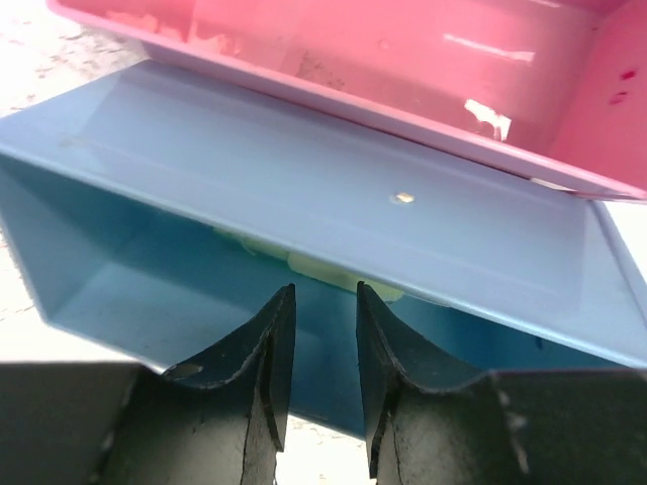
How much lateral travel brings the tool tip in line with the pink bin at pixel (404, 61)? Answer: Just about 3.3 cm to the right.
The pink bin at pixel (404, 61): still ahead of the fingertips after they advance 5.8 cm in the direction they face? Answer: Yes
